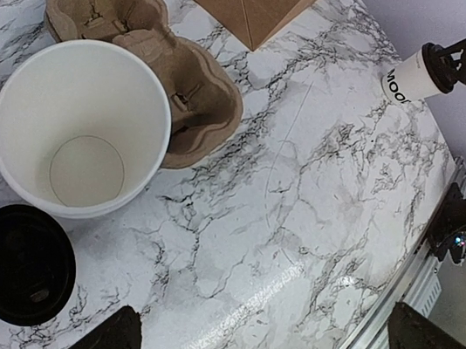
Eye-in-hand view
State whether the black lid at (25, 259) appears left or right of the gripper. Left.
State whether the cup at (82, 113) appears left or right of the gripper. Left.
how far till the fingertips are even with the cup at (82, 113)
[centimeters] 11.8 centimeters.
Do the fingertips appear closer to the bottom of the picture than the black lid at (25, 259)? Yes.
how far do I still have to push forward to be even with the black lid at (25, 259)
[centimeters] 6.4 centimeters.
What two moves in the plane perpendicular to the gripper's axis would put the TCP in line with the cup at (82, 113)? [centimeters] Left 12.8 centimeters; up 4.9 centimeters.
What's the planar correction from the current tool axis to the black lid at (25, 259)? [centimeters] Left 18.3 centimeters; down 4.6 centimeters.
